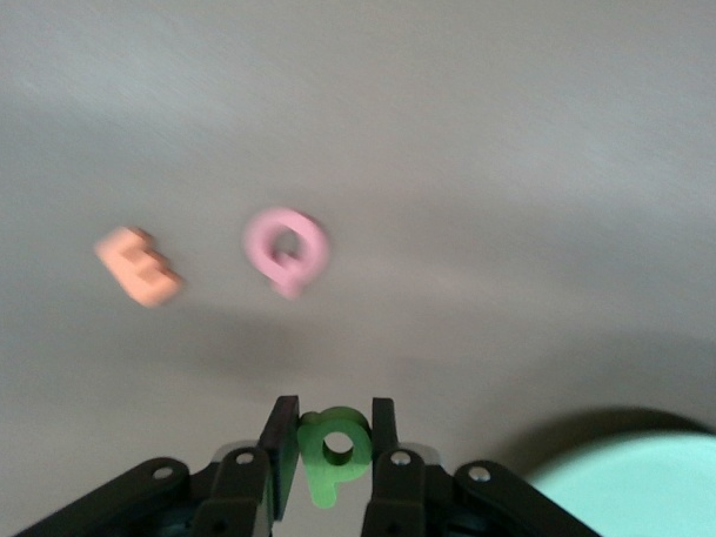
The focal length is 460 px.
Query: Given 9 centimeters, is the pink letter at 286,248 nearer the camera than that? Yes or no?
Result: No
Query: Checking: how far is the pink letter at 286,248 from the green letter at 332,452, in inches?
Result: 3.7
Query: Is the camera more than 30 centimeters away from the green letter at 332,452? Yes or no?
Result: No
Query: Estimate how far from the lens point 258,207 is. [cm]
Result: 21.0
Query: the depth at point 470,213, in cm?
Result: 21.0
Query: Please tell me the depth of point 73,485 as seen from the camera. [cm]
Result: 24.6
